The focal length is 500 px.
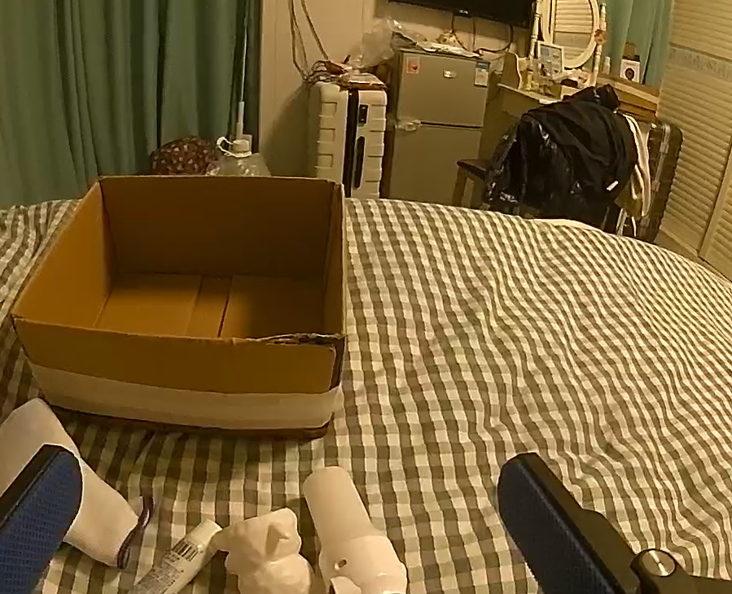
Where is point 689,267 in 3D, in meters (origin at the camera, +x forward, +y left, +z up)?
(0.691, -0.528, 0.049)

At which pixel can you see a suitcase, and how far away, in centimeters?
[346, 132], 191.0 centimeters

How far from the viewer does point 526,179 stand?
1.463m

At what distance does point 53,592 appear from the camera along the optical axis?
0.705ft

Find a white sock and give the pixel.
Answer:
[24, 453]

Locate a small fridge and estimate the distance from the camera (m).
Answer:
(436,136), 2.046 m

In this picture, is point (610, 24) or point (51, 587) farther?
point (610, 24)

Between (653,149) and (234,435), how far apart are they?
2625mm

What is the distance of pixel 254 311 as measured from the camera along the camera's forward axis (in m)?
0.446

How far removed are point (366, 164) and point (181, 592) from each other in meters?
1.905

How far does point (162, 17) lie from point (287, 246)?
83.15 inches

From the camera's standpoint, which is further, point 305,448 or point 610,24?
point 610,24

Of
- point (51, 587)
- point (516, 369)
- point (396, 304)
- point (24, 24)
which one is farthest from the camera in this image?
point (24, 24)

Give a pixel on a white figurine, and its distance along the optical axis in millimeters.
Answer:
[269,563], 243 millimeters

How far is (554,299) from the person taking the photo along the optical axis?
0.555 m

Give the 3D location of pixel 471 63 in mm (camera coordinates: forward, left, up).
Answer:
(1931, -469, 978)

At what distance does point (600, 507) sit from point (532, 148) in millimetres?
1299

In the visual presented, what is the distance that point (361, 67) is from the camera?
1975mm

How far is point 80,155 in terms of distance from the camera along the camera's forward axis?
2036 mm

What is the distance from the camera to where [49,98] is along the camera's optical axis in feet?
5.766

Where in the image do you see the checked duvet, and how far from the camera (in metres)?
(537, 380), 0.433 metres

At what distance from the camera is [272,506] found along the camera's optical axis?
0.303m
